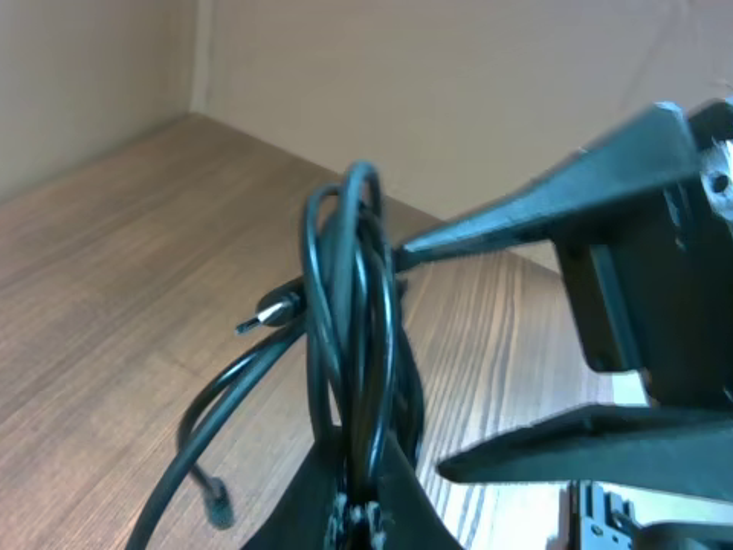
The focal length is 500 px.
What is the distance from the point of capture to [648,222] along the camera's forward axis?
14.8 centimetres

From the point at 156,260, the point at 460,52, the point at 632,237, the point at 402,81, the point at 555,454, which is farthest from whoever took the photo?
the point at 402,81

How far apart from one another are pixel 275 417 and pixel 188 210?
13.47 inches

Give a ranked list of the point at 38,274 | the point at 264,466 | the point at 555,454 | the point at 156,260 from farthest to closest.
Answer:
the point at 156,260 > the point at 38,274 > the point at 264,466 > the point at 555,454

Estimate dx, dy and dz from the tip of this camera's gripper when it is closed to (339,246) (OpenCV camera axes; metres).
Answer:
(-0.003, -0.039, 0.001)

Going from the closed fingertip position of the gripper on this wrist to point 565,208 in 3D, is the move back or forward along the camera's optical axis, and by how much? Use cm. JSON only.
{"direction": "forward", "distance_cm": 3.0}

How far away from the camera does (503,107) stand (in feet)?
2.385

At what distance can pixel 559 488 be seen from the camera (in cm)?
51.8

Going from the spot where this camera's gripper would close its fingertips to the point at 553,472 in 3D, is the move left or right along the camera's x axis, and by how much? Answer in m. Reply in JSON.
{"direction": "right", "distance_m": 0.047}

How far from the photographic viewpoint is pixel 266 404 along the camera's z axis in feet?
1.611

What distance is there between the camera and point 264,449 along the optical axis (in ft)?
1.494

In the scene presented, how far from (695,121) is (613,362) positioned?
0.078 meters

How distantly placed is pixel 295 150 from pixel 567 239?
2.497ft

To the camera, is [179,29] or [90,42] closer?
[90,42]

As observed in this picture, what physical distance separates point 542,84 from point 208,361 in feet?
1.876

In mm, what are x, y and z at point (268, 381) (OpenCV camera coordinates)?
(-102, 110, 511)

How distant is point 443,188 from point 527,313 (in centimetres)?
24.7

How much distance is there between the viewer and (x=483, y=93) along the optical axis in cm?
72.6

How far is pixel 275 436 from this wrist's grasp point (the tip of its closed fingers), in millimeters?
401

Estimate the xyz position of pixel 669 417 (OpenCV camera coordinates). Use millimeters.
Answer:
(82, 39, 133)

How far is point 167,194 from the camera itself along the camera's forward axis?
0.693 metres

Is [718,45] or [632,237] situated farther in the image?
[718,45]

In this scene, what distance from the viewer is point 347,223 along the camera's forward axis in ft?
0.326

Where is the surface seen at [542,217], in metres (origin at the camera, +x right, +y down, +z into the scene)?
(0.045, -0.014, 0.126)

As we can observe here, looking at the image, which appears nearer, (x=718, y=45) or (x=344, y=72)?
(x=718, y=45)

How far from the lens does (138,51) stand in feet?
2.318

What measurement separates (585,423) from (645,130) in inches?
3.37
